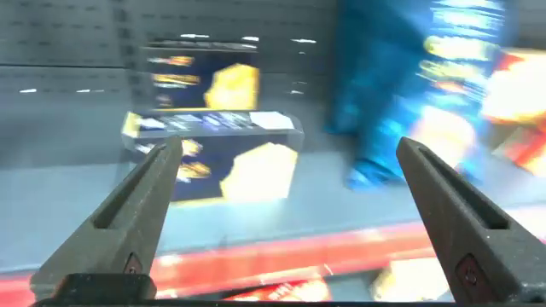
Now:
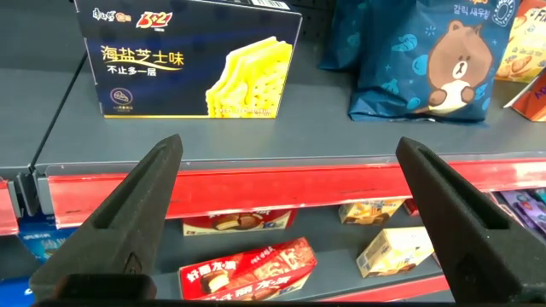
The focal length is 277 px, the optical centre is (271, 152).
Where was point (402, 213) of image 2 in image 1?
hidden
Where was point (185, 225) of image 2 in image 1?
hidden
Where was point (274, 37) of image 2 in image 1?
[277, 144]
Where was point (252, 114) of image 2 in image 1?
[263, 192]
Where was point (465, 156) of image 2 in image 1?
hidden
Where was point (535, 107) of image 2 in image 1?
[525, 157]
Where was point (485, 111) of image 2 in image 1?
[470, 172]
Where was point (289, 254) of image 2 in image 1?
[304, 290]
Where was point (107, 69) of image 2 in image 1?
hidden
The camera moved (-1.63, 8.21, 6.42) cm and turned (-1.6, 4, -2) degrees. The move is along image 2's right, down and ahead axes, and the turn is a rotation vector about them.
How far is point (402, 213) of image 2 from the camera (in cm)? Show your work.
Match in image 1: hidden, so can't triangulate
Depth ~ 82.1 cm
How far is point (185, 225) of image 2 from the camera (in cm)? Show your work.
Match in image 1: hidden, so can't triangulate
Depth ~ 61.2 cm
